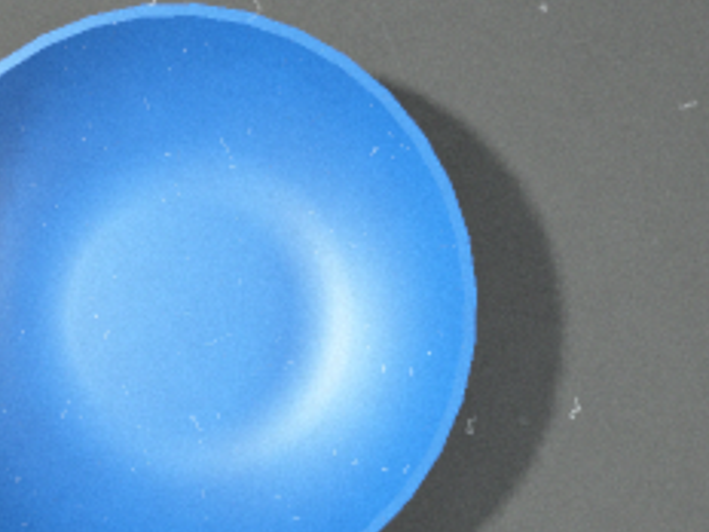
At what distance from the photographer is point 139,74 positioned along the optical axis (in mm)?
226

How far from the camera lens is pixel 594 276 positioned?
252mm

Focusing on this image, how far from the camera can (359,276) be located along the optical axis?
0.778 feet

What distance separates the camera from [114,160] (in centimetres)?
23.7

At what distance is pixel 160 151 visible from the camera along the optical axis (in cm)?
23.9

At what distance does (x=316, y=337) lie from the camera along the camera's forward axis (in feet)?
0.788

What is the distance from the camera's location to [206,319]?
0.238 metres

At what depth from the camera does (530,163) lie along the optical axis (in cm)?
25.4
